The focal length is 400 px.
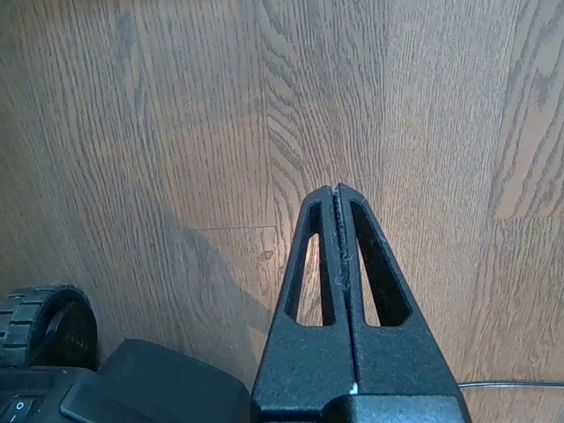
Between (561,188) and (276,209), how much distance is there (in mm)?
325

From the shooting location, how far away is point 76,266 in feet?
1.730

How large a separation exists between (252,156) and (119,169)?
15.5cm

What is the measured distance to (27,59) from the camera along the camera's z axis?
0.426 m

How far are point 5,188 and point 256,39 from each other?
34.5 centimetres

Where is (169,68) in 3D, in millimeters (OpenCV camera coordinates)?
(-115, -147, 420)

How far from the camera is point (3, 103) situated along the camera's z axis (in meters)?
0.447

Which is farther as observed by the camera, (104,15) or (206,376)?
(206,376)

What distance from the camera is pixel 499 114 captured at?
41.1 cm

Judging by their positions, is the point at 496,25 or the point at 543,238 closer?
the point at 496,25

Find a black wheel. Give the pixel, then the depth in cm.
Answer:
(34,323), 43.9 cm

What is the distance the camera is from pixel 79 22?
409mm

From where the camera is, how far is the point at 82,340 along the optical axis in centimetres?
51.8

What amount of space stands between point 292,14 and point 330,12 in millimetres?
36

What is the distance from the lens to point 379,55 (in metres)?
0.398

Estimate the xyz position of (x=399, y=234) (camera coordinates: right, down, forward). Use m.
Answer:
(0.139, 0.028, 0.473)

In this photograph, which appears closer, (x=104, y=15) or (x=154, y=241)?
(x=104, y=15)

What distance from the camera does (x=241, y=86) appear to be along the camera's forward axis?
0.422m
